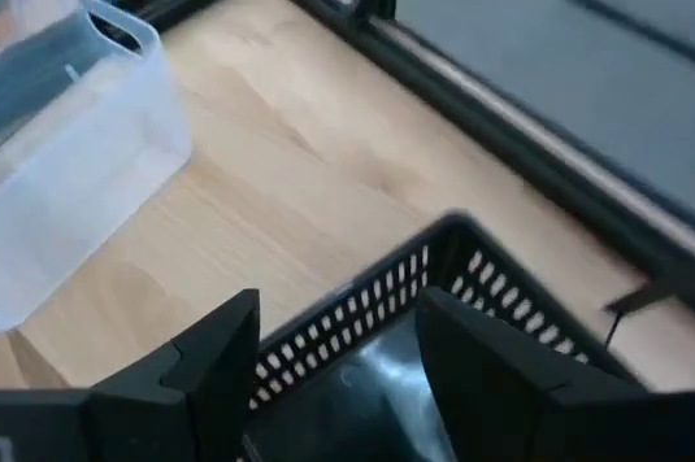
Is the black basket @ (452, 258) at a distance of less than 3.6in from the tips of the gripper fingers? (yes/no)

No.

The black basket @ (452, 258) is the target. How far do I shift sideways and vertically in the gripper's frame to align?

Right: 2.6in, down: 1.2in.

